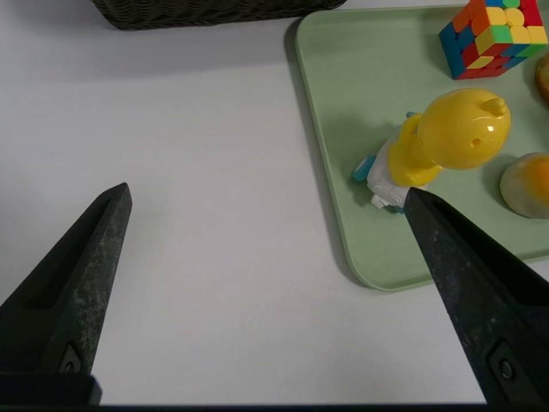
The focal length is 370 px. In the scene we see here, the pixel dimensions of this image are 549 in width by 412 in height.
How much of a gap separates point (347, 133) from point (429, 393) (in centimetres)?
22.9

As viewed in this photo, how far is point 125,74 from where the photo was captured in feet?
1.030

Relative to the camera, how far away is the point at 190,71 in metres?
0.329

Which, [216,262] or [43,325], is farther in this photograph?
[216,262]

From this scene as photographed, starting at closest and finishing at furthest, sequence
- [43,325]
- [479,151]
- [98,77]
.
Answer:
[43,325], [479,151], [98,77]

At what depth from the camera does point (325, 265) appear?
314 mm

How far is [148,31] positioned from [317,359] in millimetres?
320

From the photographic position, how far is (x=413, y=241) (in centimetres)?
33.6

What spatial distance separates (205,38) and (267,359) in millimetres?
288

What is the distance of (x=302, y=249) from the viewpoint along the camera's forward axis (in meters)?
0.312

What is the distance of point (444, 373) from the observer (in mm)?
314

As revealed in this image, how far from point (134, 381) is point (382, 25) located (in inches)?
15.73

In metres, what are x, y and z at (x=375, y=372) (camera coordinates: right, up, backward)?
(0.080, -0.133, -0.301)

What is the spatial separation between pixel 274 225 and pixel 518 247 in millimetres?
230

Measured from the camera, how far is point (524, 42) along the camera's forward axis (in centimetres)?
34.6

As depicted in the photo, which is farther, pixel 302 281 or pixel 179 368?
pixel 302 281

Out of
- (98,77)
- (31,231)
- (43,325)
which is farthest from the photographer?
(98,77)

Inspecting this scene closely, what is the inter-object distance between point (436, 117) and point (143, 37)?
25.6 cm

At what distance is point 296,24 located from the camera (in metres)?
0.369

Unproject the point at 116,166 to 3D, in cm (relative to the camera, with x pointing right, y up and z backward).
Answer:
(-13.0, 3.2, -29.2)

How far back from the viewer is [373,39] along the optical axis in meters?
0.382

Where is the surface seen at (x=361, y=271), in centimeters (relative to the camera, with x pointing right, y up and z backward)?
(7.2, -5.5, -31.6)
